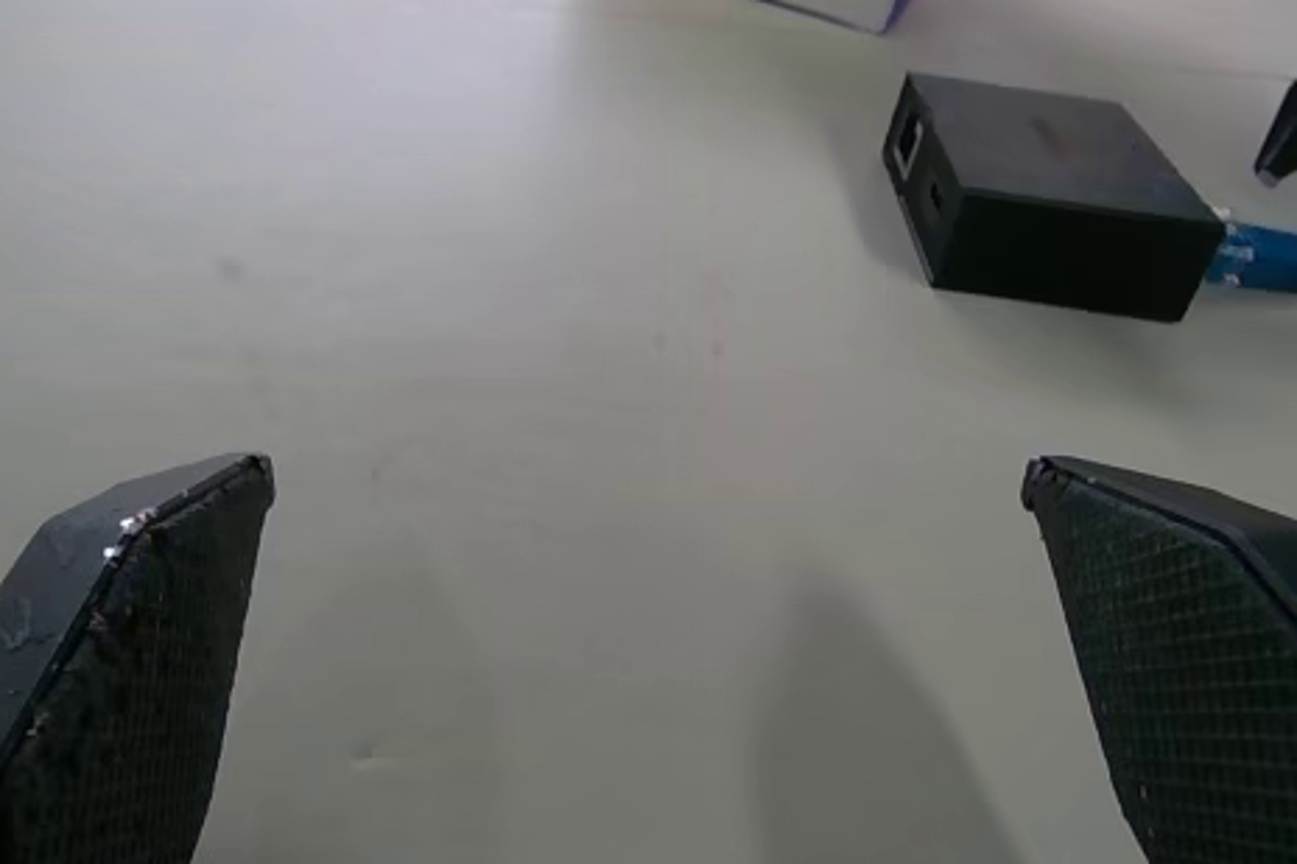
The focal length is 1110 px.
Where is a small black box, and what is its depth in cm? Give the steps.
Pixel: (1038, 197)
Endpoints: (889, 174), (1223, 224)
Size in the image = sqrt((1223 - 889)^2 + (224 - 174)^2) = 338 px
True size ≈ 5.9 cm
Depth = focal length * true size / size in the image = 1110 * 5.9 / 338 = 19.4 cm
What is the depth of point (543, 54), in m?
0.247
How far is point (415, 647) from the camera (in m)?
0.116
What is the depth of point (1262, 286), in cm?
21.1
